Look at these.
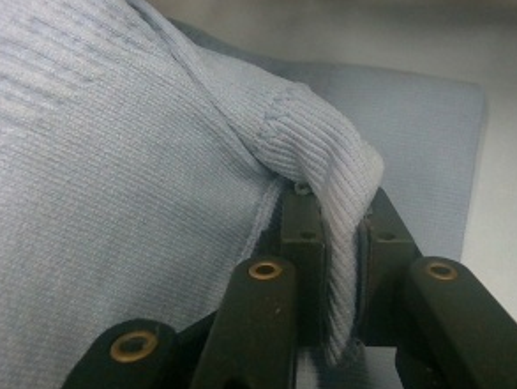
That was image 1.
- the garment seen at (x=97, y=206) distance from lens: 11.6 cm.
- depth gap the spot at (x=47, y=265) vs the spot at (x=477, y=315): 5.2 cm.
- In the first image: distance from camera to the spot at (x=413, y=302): 6.7 cm.
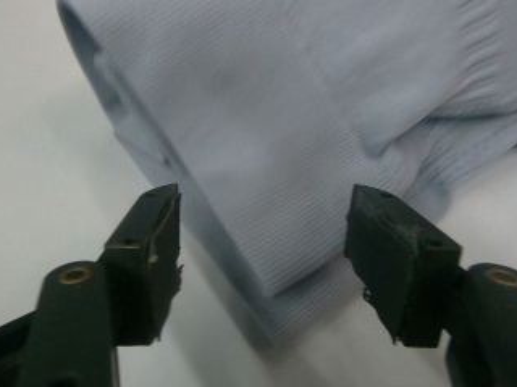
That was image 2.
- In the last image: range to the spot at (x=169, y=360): 12.4 cm.
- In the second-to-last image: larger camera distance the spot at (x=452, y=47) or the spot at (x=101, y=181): The spot at (x=452, y=47).
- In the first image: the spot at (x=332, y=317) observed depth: 8.5 cm.
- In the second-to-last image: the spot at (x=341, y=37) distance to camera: 16.5 cm.
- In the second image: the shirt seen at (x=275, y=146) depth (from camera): 10.0 cm.
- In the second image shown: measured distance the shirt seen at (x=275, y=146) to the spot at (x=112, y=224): 8.7 cm.
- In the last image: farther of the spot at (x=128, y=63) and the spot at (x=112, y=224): The spot at (x=112, y=224).
